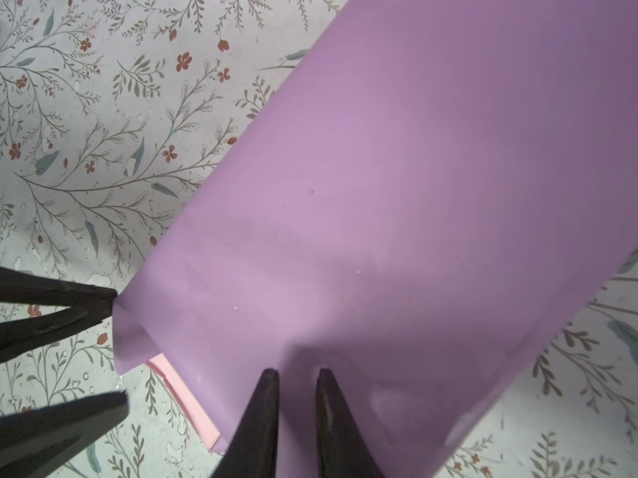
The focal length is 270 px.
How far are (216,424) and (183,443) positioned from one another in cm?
12.1

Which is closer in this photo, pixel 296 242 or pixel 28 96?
pixel 296 242

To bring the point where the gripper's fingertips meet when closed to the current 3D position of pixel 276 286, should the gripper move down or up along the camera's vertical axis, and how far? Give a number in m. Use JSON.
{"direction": "up", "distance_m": 0.031}

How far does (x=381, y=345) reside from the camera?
0.303 feet

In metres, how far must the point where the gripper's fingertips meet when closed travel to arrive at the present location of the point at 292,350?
0.011

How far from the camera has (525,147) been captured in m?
0.093

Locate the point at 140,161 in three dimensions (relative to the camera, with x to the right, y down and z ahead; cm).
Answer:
(-15.5, -6.3, 21.8)

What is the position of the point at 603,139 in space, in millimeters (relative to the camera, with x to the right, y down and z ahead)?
(88, -29, 90)

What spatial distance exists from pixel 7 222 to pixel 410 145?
1.217ft

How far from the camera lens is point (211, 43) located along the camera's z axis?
218 millimetres

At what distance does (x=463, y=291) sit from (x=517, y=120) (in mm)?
57

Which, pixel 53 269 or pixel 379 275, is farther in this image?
pixel 53 269

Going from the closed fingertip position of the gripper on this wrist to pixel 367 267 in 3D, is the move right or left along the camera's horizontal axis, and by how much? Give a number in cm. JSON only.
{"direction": "right", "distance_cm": 2.5}

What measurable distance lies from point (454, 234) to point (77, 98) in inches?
13.60

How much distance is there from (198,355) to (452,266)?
0.324ft

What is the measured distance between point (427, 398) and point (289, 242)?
2.60 inches

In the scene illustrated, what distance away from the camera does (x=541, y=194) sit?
0.297ft

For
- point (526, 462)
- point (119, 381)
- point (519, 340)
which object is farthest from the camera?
point (119, 381)

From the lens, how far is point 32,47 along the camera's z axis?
0.264 m

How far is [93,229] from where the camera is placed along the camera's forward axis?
0.719 ft

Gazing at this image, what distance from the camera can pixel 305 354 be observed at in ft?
0.318

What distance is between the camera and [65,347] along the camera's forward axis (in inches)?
8.26

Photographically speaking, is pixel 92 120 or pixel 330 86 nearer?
pixel 330 86

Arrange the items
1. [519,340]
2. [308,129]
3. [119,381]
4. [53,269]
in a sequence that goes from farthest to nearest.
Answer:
[53,269] → [119,381] → [308,129] → [519,340]

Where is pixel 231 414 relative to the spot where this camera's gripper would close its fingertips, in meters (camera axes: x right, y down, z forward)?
(-0.024, 0.013, 0.004)

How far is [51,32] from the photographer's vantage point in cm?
26.1

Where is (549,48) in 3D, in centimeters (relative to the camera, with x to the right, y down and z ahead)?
(7.8, -6.1, 9.6)
